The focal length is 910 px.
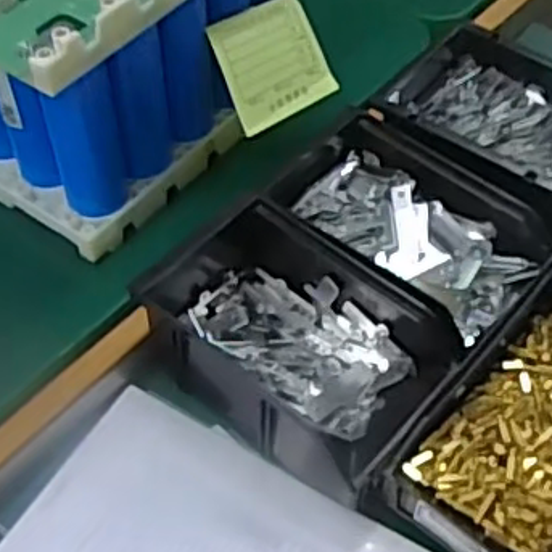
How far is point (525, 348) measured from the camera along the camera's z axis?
1.764ft

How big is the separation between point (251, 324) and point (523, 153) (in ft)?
0.741

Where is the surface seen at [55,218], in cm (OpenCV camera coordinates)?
(-13.8, -3.6, 57.2)

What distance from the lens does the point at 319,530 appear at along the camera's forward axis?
50.8 centimetres

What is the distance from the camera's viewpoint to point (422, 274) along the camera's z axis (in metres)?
0.562

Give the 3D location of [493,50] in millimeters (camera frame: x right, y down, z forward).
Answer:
(159, -165, 671)

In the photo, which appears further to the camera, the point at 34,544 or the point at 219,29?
the point at 219,29

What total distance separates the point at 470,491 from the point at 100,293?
25.9 centimetres

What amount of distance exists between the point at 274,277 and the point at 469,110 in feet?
0.620

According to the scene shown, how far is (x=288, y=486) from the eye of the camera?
524 millimetres

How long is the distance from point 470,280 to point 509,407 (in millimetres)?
97

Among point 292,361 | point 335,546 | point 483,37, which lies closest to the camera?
point 335,546

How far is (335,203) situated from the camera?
1.955ft

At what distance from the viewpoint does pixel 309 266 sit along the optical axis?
55.8 centimetres

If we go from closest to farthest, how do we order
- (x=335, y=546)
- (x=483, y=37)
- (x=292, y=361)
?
(x=335, y=546) → (x=292, y=361) → (x=483, y=37)

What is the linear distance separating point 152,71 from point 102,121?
1.76 inches

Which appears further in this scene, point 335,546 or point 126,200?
point 126,200

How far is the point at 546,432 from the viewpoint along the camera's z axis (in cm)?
51.0

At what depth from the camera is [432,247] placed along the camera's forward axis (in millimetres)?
584

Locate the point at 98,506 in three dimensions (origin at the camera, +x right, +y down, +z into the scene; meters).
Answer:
(-0.102, 0.132, 0.520)

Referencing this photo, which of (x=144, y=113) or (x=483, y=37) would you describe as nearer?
(x=144, y=113)

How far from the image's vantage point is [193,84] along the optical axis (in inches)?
22.92

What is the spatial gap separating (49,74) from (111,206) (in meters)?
0.126
